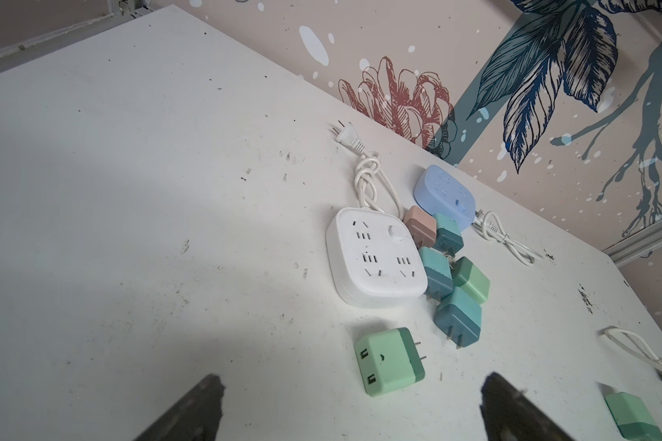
Q1. To pan the camera from the light green USB plug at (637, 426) toward the white square socket block at (377, 269), which way should it turn, right or left?
A1. left

Q2. If this photo were flipped horizontally, would the light green USB plug appear on the left or right side of the gripper?
A2. left

Q3. When handing tools across in bottom-to-top image order, which of the white square socket block at (377, 269) or the light green USB plug passes over first?
A3. the light green USB plug

